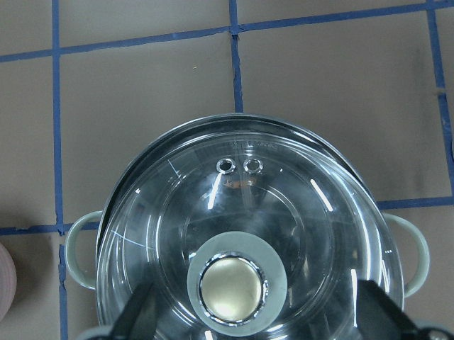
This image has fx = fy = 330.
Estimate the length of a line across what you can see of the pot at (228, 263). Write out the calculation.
True span ≈ 29.6 cm
Edge pixels: (73, 225), (415, 227)
Apparent span = sqrt((415 - 73)^2 + (227 - 225)^2) = 342 px
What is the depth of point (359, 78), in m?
0.404
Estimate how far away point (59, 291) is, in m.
0.420
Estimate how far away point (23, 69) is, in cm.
45.3
